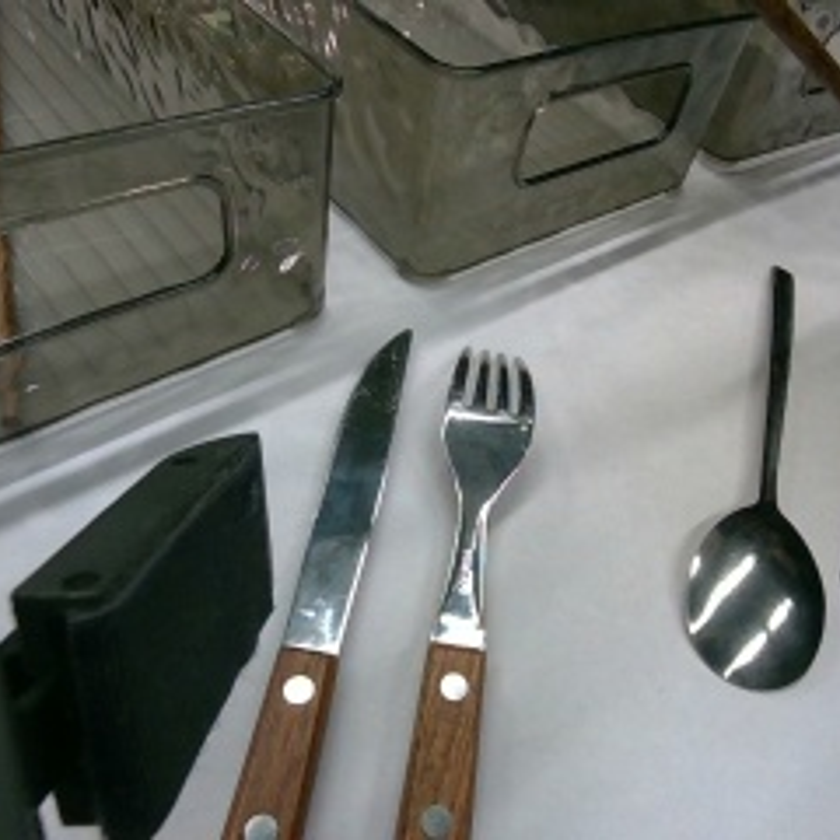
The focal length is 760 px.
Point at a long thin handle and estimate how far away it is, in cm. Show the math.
Pixel: (274, 778)
Edge pixels: (252, 741), (317, 756)
Apparent span = sqrt((317 - 252)^2 + (756 - 741)^2) = 67 px
Physical span ≈ 1.3 cm
Distance = focal length * physical span / apparent span = 760 * 1.3 / 67 = 14.7 cm
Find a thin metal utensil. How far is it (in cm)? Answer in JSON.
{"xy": [491, 400], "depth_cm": 21.7}
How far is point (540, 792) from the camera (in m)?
0.16
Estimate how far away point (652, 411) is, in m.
0.24
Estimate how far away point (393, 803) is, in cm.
15.6
